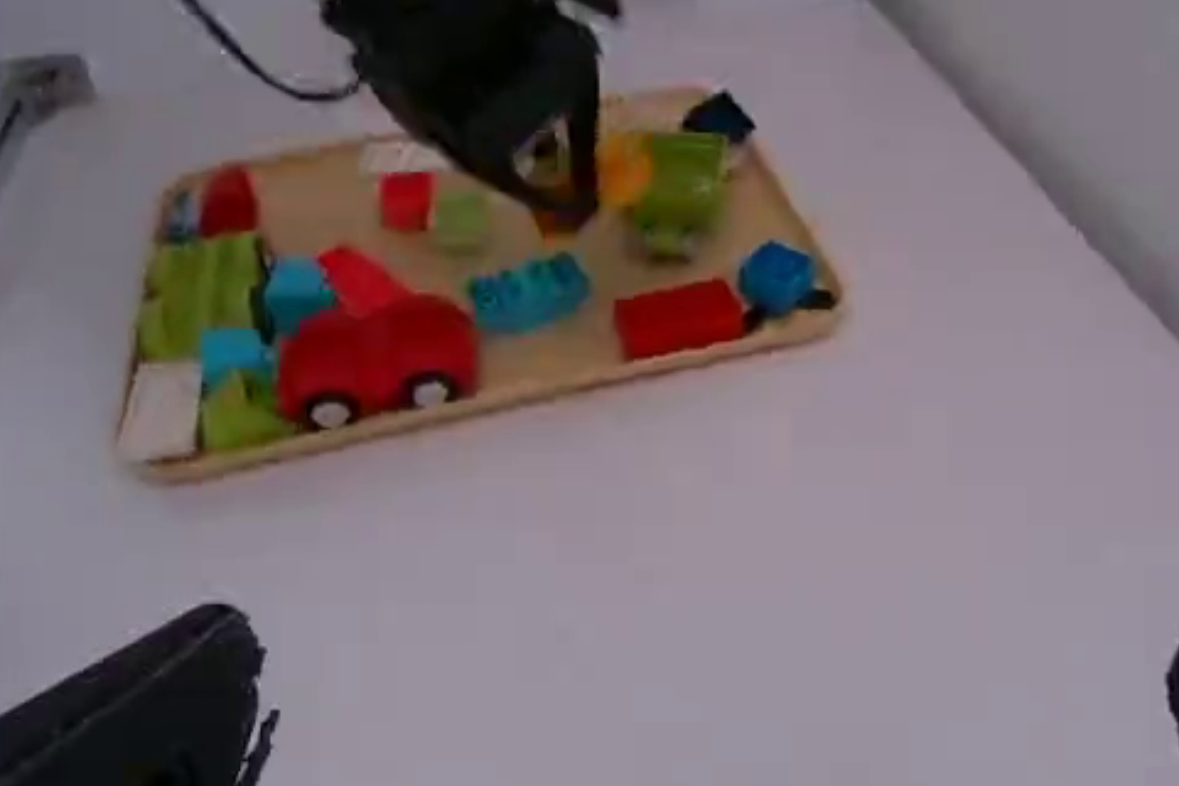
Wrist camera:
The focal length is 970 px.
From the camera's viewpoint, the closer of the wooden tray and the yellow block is the wooden tray.
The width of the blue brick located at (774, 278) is 1.4 inches.
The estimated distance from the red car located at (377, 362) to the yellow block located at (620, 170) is 6.9 inches.
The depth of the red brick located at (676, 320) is 20.0 inches.
